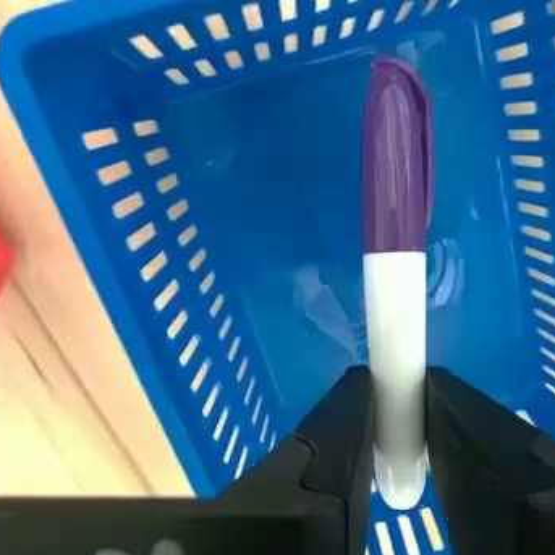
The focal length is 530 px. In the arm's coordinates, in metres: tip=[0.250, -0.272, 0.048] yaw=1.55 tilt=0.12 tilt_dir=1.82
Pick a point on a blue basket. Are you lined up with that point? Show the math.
Blue basket: at (188, 97)
Spot straight below the gripper: (396, 383)
Gap right in the image: about -0.046 m
Gap up in the image: about 0.057 m
Image right, in the arm's axes = (cos(yaw), sin(yaw)) = (cos(1.55), sin(1.55)) = (0.021, 1.000)
Image up, in the arm's axes = (-sin(yaw), cos(yaw)) = (-1.000, 0.021)
Move = gap right * image right + gap up * image up = -0.046 * (0.021, 1.000) + 0.057 * (-1.000, 0.021) = (-0.058, -0.045) m
Target = tip + move = (0.250, -0.272) + (-0.058, -0.045) = (0.192, -0.317) m
Distance to move = sqrt((-0.058)^2 + (-0.045)^2) = 0.073 m
Lined up (within 0.02 m)? 0.073 >= 0.02, so no
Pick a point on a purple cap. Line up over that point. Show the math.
Purple cap: at (397, 115)
Spot straight below the gripper: (396, 383)
Gap right in the image: about -0.002 m
Gap up in the image: about 0.052 m
Image right, in the arm's axes = (cos(yaw), sin(yaw)) = (cos(1.55), sin(1.55)) = (0.021, 1.000)
Image up, in the arm's axes = (-sin(yaw), cos(yaw)) = (-1.000, 0.021)
Move = gap right * image right + gap up * image up = -0.002 * (0.021, 1.000) + 0.052 * (-1.000, 0.021) = (-0.052, -0.001) m
Target = tip + move = (0.250, -0.272) + (-0.052, -0.001) = (0.198, -0.273) m
Distance to move = sqrt((-0.052)^2 + (-0.001)^2) = 0.052 m
Lined up before moving (within 0.02 m)? 0.052 >= 0.02, so no
